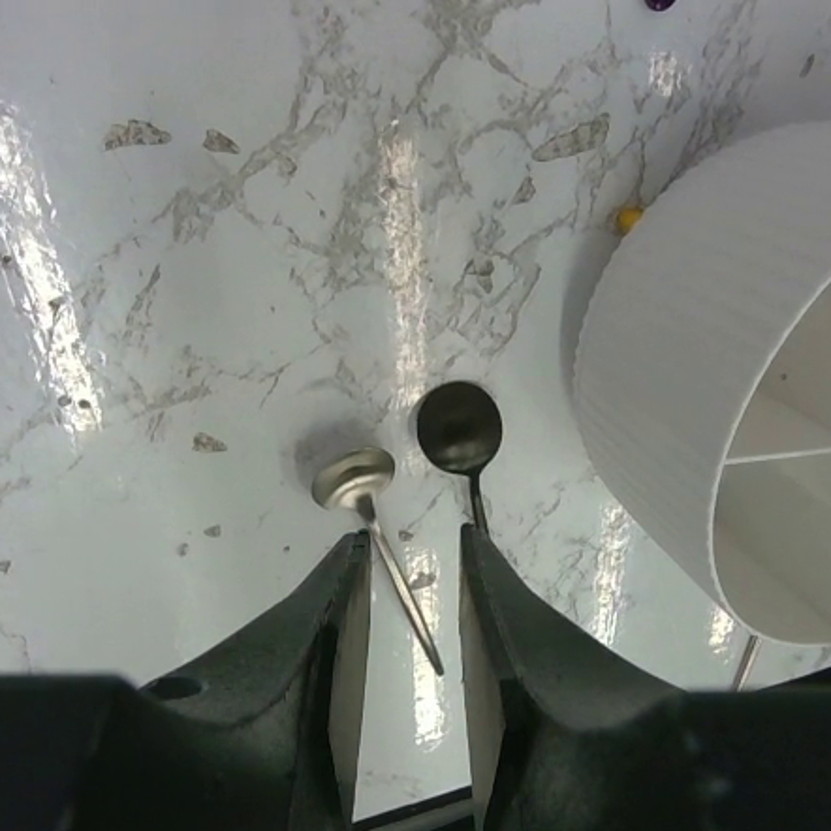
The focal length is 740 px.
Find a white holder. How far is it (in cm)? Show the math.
Location: (792, 393)
Edge pixels: (793, 126), (793, 642)
Size in pixels = 642 − 126 = 516 px
Physical size ≈ 15.0 cm
Distance from the camera = focal length × physical size ÷ size in pixels = 740 × 15.0 ÷ 516 = 21.5 cm
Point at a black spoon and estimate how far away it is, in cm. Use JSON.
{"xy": [457, 412], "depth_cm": 25.4}
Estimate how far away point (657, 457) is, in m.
0.201
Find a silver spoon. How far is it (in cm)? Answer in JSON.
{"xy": [358, 478], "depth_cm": 24.5}
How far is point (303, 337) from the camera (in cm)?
22.9
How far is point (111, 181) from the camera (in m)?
0.192
